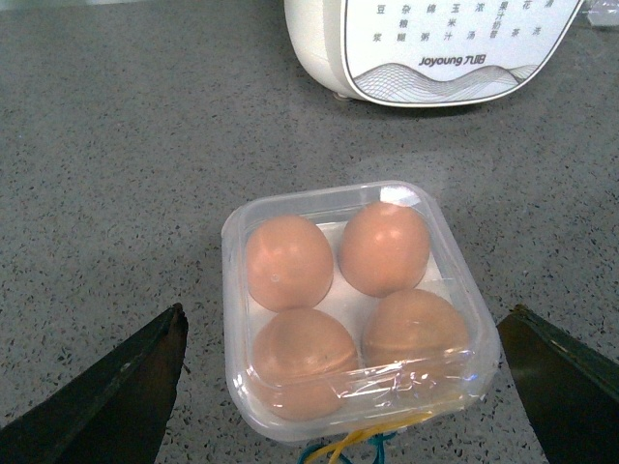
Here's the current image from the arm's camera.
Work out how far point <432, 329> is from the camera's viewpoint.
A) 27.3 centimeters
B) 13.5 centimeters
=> B
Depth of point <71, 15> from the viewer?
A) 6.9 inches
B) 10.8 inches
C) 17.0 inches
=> C
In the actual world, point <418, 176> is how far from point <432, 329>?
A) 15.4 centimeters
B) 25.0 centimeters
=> A
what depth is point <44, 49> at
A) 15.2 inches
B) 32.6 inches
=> A
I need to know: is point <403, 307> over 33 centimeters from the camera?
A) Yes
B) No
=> B
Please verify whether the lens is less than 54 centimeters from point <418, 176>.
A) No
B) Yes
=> B
